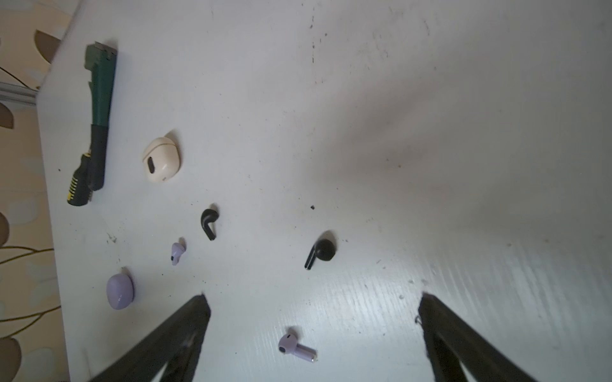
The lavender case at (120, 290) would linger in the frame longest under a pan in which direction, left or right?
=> left
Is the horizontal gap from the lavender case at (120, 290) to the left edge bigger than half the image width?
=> no
